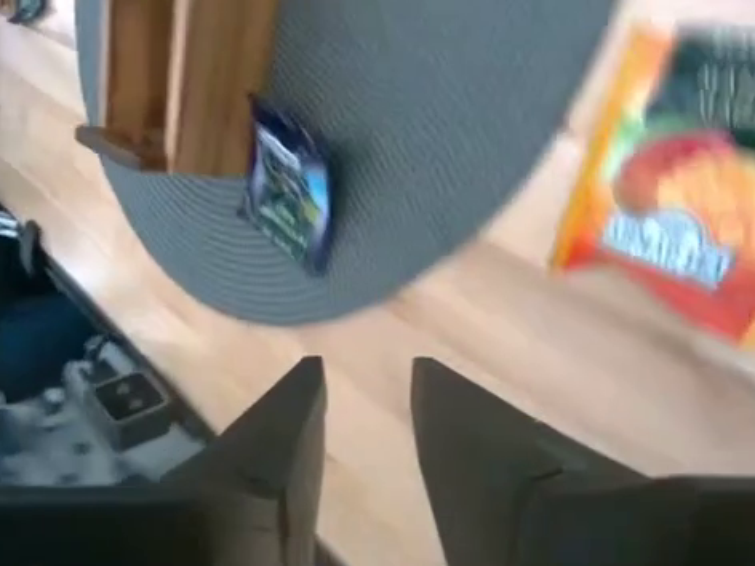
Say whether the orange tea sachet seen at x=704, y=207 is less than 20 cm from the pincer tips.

Yep

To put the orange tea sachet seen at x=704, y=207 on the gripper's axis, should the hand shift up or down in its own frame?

Up

